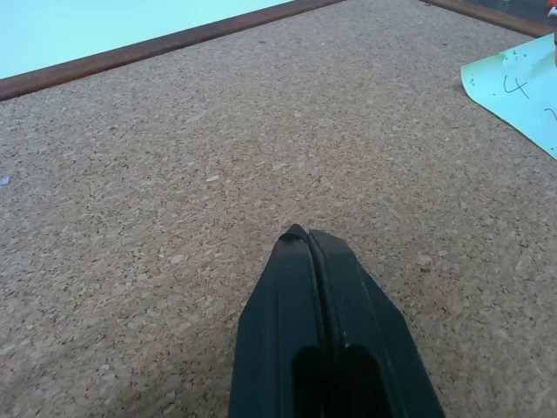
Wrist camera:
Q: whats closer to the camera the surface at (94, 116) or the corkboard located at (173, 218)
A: The corkboard located at (173, 218).
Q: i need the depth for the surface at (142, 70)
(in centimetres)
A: Roughly 18 cm.
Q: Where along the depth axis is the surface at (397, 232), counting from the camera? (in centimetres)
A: Roughly 11 cm.
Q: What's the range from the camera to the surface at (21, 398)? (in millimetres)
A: Roughly 79 mm.
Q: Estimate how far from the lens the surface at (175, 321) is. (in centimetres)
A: Roughly 9 cm.
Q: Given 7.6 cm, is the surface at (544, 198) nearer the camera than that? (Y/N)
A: N.
